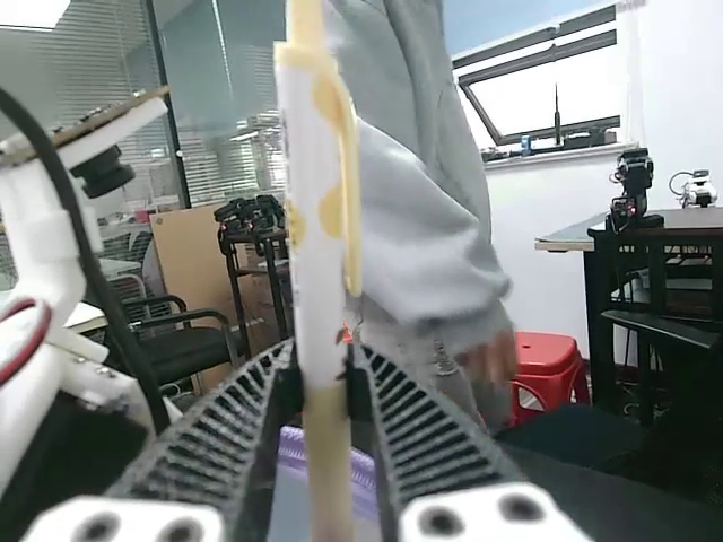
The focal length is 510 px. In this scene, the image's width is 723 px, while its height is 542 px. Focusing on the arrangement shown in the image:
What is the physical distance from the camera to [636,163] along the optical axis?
40.12 inches

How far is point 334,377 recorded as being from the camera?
125mm

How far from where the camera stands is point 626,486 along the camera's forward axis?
41.8 cm

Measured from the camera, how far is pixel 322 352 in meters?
0.122

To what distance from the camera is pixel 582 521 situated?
389mm

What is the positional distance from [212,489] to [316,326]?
0.045m

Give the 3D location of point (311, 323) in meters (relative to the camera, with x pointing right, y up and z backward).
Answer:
(-0.010, -0.014, -0.120)

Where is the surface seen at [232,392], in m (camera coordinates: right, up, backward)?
(-0.026, -0.027, -0.109)

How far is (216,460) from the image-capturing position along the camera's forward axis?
0.090 metres

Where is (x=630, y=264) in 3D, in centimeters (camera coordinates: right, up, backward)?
(59.4, 0.1, -110.6)

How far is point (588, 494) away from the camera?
0.416m

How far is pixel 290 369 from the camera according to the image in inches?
4.75

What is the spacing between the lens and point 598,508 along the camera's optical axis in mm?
399
